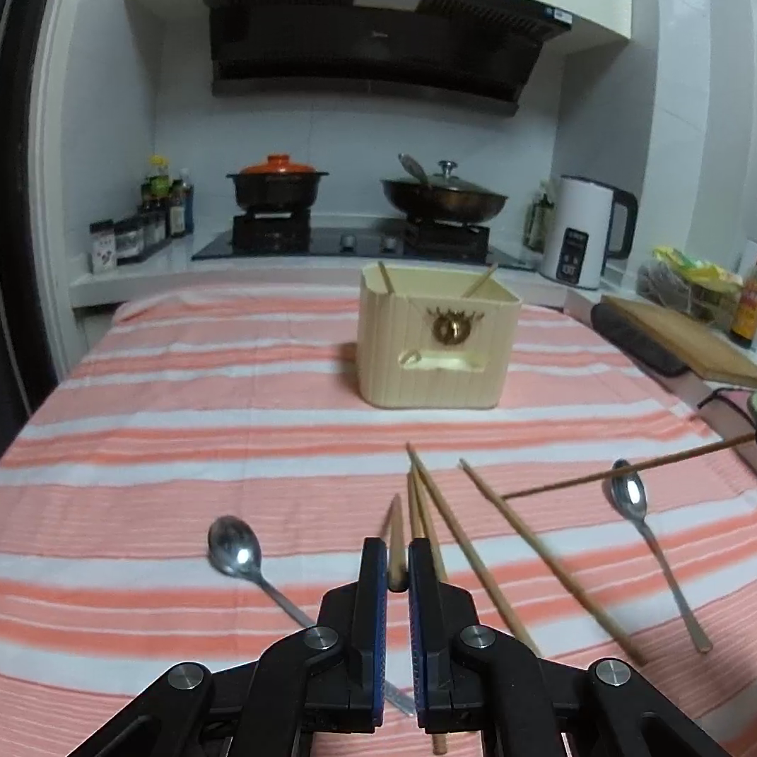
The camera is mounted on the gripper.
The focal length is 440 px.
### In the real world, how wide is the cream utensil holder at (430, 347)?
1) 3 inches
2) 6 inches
2)

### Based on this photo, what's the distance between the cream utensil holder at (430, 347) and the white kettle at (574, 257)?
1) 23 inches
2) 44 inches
1)

